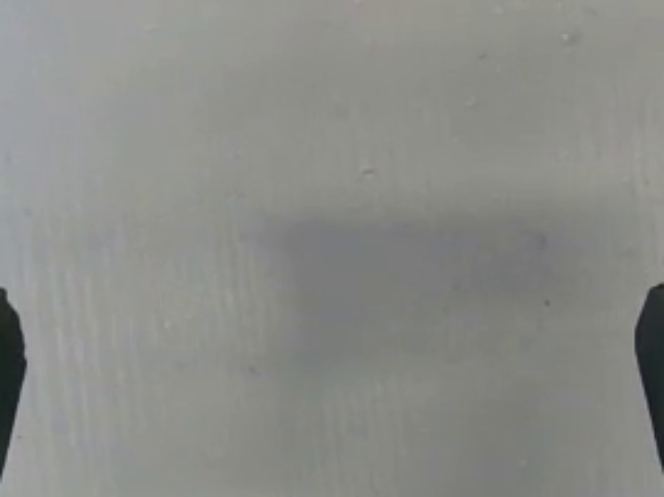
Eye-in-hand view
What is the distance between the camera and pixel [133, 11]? ~26.3 cm
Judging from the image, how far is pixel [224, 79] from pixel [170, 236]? ~4.1 cm
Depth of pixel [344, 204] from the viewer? ~25.5 cm
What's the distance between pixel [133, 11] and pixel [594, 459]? ~15.5 cm
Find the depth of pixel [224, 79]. ~26.0 cm
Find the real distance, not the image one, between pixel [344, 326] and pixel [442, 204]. ~3.8 cm
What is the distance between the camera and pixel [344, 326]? ~25.6 cm
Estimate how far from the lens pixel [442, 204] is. ~25.2 cm
